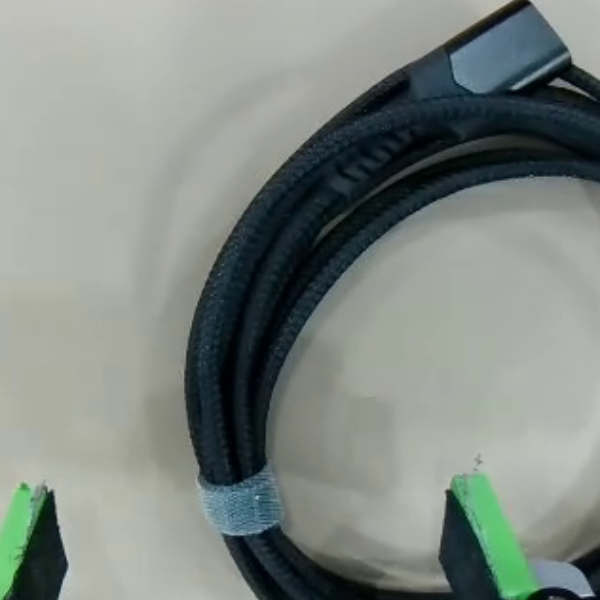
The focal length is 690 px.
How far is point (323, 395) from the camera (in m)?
0.156
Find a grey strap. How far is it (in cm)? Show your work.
Position in the image: (245, 502)
Edges: (203, 511), (279, 496)
Apparent span = sqrt((279 - 203)^2 + (511 - 496)^2) = 77 px
Actual span ≈ 1.7 cm
Distance from the camera = focal length * actual span / apparent span = 690 * 1.7 / 77 = 15.2 cm
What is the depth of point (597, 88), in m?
0.133
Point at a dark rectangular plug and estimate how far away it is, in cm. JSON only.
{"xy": [494, 48], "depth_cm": 12.6}
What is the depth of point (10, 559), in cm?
11.2
